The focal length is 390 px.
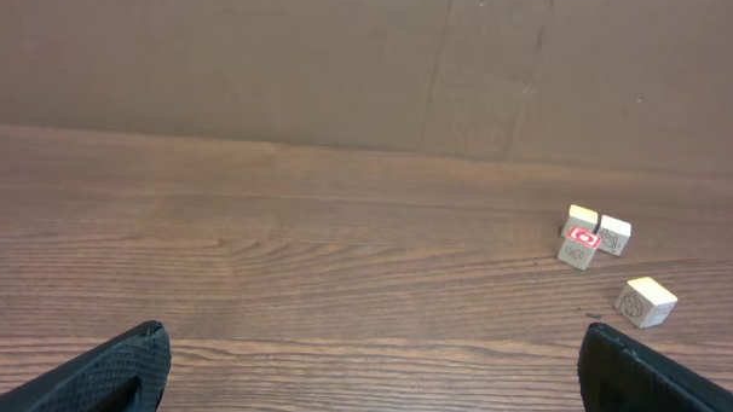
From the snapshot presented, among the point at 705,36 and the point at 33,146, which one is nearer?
the point at 33,146

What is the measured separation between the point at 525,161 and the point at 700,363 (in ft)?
1.281

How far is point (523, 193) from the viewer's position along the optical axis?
54.4 cm

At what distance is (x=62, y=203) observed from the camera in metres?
0.407

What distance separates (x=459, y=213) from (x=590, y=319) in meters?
0.186

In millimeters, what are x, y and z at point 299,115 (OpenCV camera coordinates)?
(-102, -138, 600)

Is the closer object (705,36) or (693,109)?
(705,36)

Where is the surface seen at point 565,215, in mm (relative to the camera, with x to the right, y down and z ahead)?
(258, 13, 505)

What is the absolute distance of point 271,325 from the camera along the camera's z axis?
0.997 ft

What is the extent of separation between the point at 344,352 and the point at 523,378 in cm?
13.4

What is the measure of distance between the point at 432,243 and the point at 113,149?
0.440m

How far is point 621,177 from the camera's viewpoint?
0.639 meters

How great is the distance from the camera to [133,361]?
0.250ft

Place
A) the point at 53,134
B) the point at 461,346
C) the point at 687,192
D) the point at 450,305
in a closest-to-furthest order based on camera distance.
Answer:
the point at 461,346, the point at 450,305, the point at 53,134, the point at 687,192

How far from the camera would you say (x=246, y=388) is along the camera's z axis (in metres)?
0.258

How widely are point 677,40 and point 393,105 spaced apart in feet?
1.417

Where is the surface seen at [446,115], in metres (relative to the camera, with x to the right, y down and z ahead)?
(0.125, -0.141, 0.610)

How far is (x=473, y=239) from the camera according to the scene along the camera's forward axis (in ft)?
1.432

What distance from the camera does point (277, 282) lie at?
34.5cm

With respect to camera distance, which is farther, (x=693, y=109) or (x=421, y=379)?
(x=693, y=109)

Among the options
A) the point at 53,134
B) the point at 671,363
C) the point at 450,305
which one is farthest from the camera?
the point at 53,134

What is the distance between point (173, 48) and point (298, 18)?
18.0 centimetres

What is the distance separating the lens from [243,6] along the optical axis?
52.0 cm
